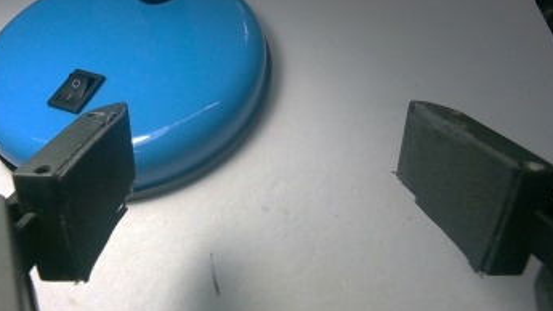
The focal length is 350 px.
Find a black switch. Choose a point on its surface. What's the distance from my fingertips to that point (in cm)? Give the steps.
Where the fingertips would meet: at (269, 145), depth ~ 11.2 cm
Black switch: at (76, 92), depth ~ 14.3 cm
Forward = object depth - fingertip depth = 14.3 - 11.2 = 3.1 cm
Right of the fingertips ~ -7.7 cm
Down from the fingertips ~ -2.0 cm
Total distance = sqrt(forward**2 + right**2 + down**2) = sqrt(3.1**2 + (-7.7)**2 + (-2.0)**2) = 8.5 cm
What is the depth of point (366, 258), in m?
0.127
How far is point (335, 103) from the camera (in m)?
0.169
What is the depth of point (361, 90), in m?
0.173
